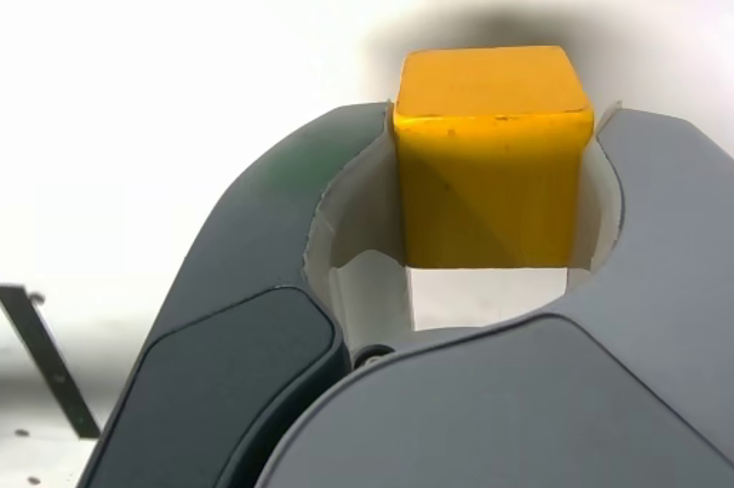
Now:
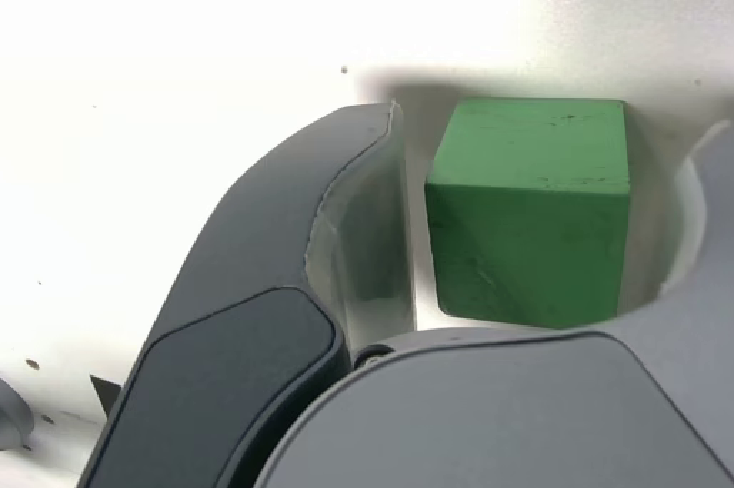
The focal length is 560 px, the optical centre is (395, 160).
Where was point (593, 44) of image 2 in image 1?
out of view
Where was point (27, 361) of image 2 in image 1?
out of view
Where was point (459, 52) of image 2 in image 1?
out of view
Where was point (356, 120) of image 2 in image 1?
moved
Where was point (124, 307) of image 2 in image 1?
[3, 175]
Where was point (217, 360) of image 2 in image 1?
on the gripper
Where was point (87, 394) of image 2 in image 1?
out of view
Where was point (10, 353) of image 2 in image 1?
out of view
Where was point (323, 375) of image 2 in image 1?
on the gripper
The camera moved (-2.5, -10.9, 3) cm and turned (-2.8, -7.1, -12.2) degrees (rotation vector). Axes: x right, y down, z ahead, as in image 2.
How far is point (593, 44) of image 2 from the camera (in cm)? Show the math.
Same point in image 1: out of view, so can't triangulate
Depth by eye ≈ 12.8 cm
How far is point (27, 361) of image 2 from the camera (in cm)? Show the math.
Same point in image 1: out of view, so can't triangulate
Depth by eye ≈ 31.4 cm
